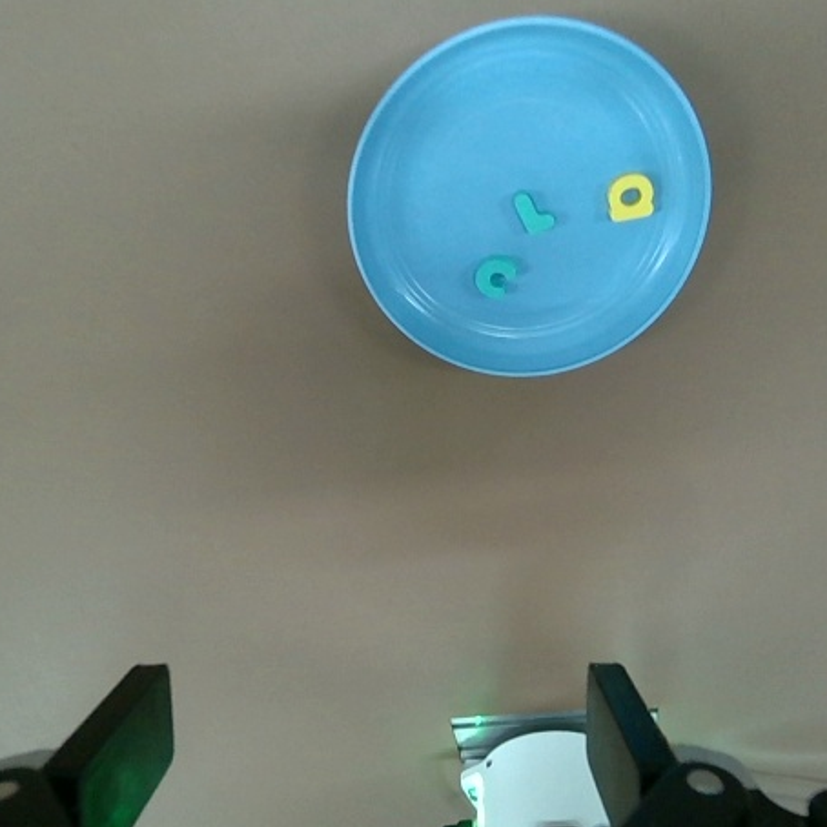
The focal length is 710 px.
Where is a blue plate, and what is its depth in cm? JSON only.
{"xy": [532, 181], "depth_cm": 39.2}
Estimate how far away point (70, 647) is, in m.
0.632
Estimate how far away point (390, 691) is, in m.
0.648
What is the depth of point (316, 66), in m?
0.372
